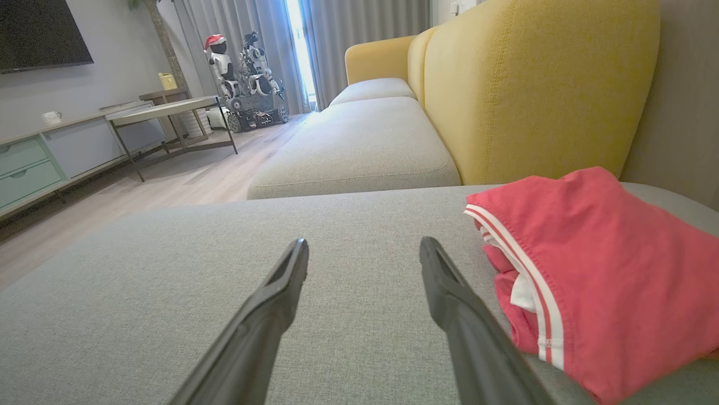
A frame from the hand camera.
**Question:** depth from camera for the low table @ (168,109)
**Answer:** That's 1.893 m.

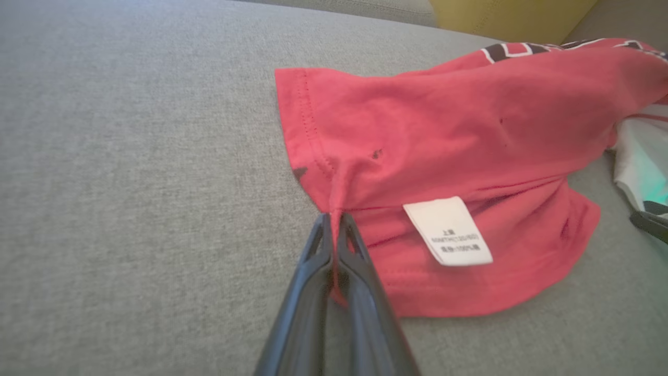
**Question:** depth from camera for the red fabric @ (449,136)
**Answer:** That's 0.119 m.

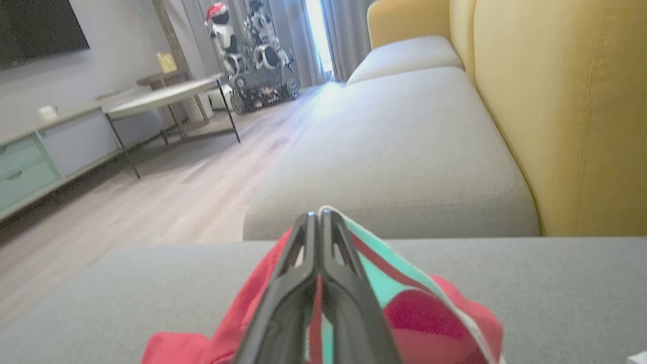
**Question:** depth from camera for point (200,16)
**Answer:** That's 3.750 m.

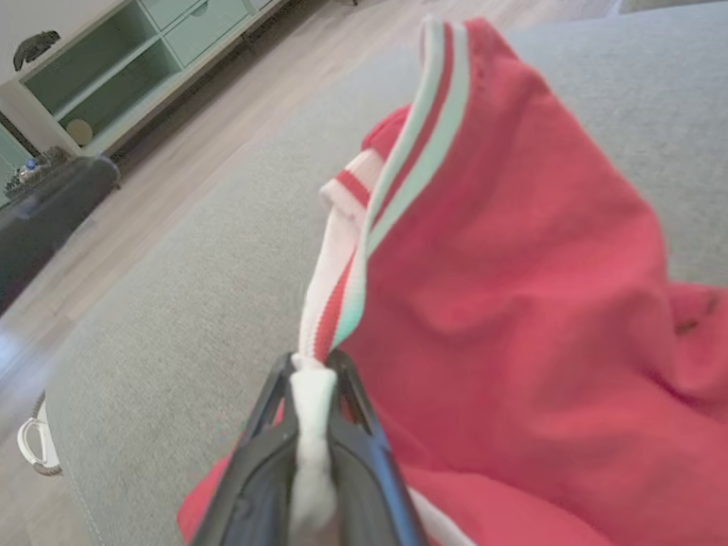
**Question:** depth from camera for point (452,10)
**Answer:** That's 1.565 m.

